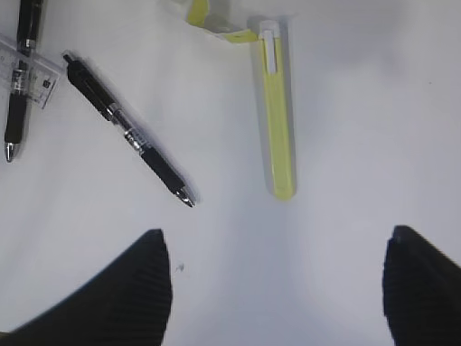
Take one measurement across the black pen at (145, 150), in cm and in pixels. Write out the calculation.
Physical size ≈ 14.7 cm
Edge pixels: (64, 58), (193, 205)
Apparent size = √((193 - 64)² + (205 - 58)²) = 196 px
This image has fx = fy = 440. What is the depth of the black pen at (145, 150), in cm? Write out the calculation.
Depth = focal length × physical size / apparent size = 440 × 14.7 / 196 = 33.0 cm
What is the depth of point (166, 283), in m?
0.116
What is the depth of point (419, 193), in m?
0.317
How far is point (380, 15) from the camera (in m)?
0.307
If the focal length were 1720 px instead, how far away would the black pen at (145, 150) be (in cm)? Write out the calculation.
Depth = focal length × physical size / apparent size = 1720 × 14.7 / 196 = 129.0 cm
